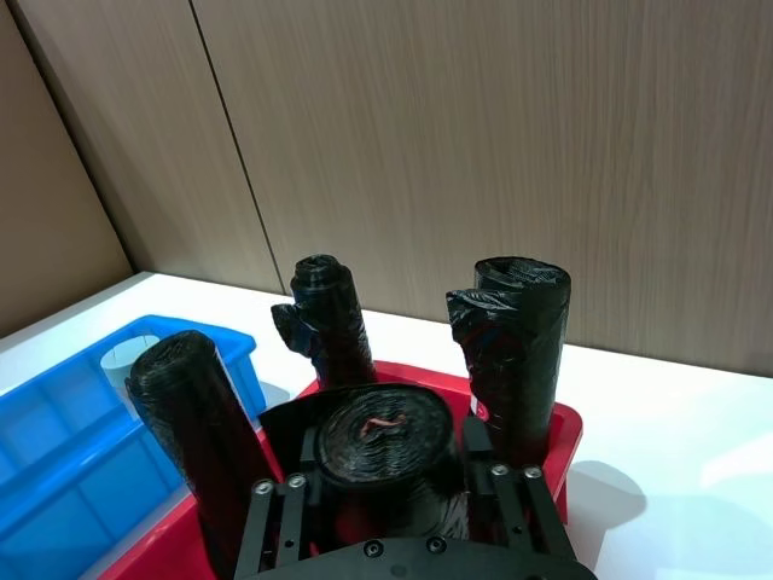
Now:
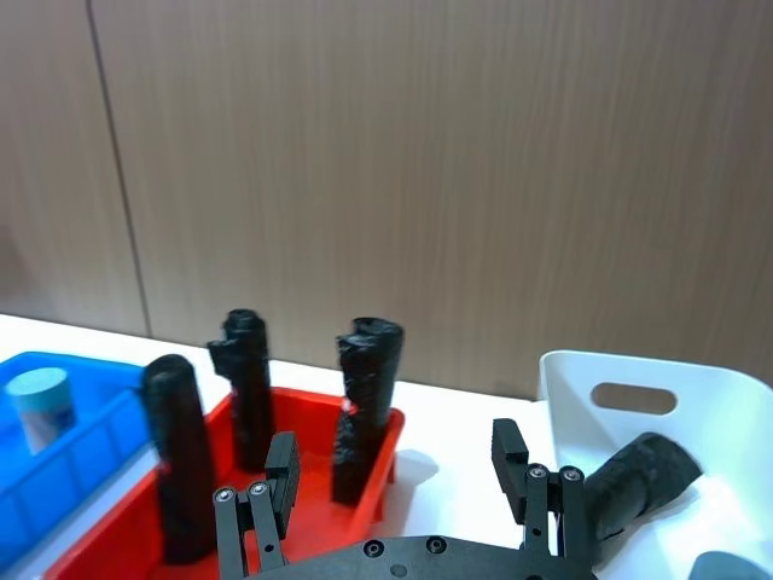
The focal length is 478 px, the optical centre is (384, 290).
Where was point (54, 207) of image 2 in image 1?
[180, 160]
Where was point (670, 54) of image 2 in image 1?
out of view
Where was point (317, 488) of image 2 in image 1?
hidden
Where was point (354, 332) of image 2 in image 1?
[478, 285]
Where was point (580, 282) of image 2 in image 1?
out of view
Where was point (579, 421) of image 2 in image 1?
out of view
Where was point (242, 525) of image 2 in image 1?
on the gripper
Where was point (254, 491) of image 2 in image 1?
on the gripper
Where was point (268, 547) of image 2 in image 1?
on the gripper
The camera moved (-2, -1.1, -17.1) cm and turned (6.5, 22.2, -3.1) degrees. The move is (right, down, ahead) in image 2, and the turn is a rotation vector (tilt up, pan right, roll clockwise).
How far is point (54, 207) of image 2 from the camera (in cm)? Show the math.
In image 1: (180, 160)
Lens distortion: small
With the camera's turn undone = (180, 160) rotated by (-6.5, -22.2, 3.1) degrees = (-78, 168)
Parallax in x = -78 − 54 = -132 px
Pixels from centre = -78 − 384 = -462 px
Depth = (focal length × move right − pixels from centre × move ahead) / parallax = (478 × (-2) − (-462) × (-17.1)) / (-132) = (-956 − 7900.2) / (-132) = -8856.2 / (-132) = 67.1 cm
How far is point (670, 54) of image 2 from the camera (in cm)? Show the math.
In image 1: out of view, so can't triangulate
Depth by eye ≈ 42.4 cm
